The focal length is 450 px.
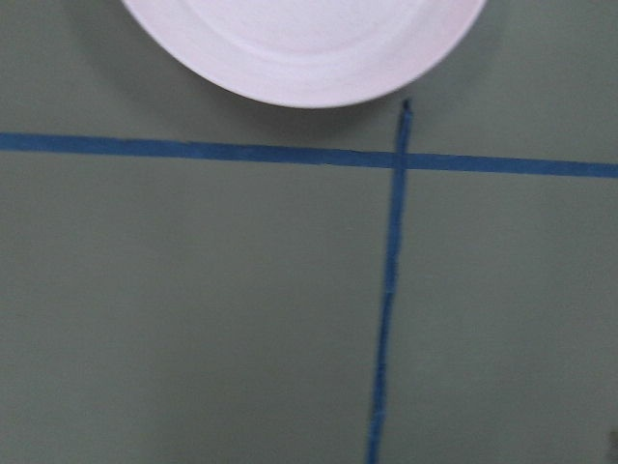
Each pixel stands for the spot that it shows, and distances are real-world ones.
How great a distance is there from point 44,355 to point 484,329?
276mm

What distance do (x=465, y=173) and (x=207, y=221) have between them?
0.551 ft

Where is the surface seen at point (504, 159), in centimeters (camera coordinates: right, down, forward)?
(12.9, -5.0, 29.6)

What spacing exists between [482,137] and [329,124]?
0.332 feet

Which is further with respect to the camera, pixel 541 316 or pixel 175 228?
pixel 541 316

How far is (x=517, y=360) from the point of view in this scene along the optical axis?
0.32 m

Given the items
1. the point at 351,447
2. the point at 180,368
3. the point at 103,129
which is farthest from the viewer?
the point at 351,447

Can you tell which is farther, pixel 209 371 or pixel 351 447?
pixel 351 447

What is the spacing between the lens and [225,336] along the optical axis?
27.6cm

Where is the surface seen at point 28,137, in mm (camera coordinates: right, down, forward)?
(-154, -53, 245)

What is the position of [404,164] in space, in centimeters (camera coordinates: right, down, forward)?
(6.0, -4.4, 28.6)

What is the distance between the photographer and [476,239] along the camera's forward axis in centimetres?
29.9

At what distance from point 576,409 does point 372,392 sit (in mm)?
159

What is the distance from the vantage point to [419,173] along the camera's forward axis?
289 millimetres

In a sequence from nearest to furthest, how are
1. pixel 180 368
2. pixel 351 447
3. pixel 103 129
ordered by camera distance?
pixel 103 129, pixel 180 368, pixel 351 447

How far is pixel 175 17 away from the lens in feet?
0.78

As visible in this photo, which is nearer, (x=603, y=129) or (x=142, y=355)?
(x=142, y=355)

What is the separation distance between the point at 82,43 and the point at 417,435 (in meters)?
0.32

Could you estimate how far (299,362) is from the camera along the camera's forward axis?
286 mm

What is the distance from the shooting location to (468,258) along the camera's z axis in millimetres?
299

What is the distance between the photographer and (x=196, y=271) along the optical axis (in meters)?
0.27

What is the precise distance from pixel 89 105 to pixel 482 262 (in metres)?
0.26

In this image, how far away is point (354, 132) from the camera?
278mm
